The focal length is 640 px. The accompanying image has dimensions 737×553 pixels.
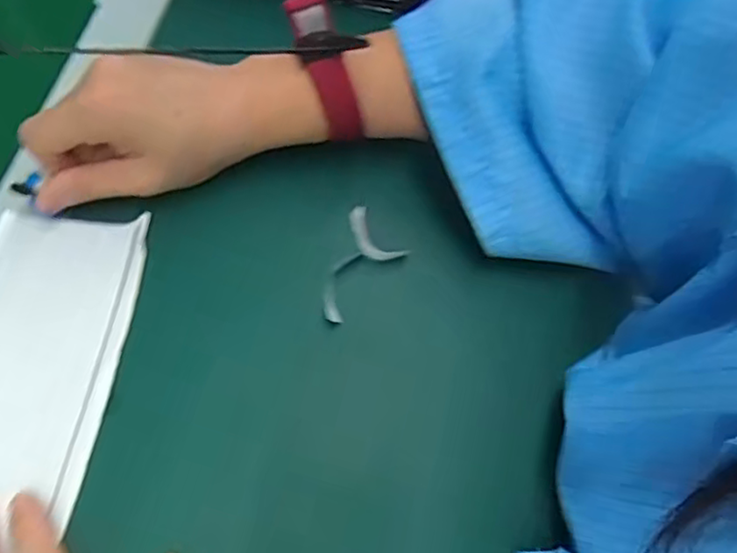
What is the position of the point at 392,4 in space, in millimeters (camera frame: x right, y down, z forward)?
(15, -178, 413)

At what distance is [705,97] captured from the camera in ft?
0.805

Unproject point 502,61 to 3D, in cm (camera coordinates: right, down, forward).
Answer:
(6.5, -10.5, 31.0)

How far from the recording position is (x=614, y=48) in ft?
0.965

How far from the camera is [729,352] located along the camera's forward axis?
205mm

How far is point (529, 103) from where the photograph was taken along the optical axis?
310mm

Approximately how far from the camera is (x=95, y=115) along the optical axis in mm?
290

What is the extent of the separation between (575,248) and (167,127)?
8.14 inches

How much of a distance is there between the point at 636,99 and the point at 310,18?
0.162 meters

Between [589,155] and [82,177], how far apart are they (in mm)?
246

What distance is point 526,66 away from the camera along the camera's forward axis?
30.8 centimetres

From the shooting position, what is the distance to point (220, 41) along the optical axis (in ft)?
1.464

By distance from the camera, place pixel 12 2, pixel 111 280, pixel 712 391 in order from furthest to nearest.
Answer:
pixel 12 2
pixel 111 280
pixel 712 391

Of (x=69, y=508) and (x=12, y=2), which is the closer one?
(x=69, y=508)

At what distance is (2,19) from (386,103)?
35.92 inches

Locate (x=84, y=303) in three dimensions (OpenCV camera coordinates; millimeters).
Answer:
(-142, 13, 316)

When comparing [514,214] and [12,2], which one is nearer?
[514,214]

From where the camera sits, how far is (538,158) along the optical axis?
12.23 inches

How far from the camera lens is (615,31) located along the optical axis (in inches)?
11.57

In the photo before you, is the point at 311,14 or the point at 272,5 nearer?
the point at 311,14

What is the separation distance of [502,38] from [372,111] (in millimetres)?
74

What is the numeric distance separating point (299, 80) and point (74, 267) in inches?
5.83

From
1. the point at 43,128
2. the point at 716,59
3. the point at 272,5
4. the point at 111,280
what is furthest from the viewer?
the point at 272,5
